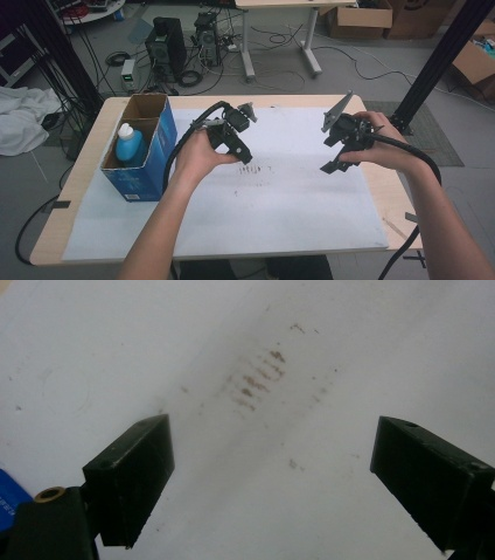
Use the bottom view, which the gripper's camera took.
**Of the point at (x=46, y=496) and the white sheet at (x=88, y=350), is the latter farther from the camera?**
Yes

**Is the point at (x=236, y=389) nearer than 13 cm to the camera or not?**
No

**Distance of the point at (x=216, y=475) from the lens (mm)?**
Approximately 243 mm

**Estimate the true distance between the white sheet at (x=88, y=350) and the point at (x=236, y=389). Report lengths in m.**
Approximately 0.16 m

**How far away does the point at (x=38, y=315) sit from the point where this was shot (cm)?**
Approximately 26 cm

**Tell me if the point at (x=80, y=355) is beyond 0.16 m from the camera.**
Yes

